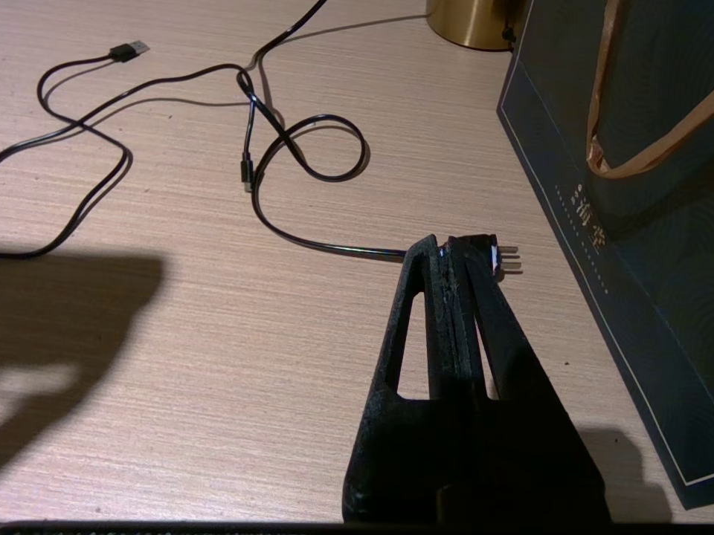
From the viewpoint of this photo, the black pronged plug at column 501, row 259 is 31.6 cm away.
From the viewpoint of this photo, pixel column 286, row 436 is 25.9 cm away.
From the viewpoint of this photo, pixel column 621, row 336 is 26.4 cm away.
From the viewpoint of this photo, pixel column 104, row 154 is 38.0 cm away.
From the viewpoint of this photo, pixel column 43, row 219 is 34.6 cm away.
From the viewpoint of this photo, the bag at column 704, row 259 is 19.8 cm away.
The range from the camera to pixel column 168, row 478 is 25.0 cm.
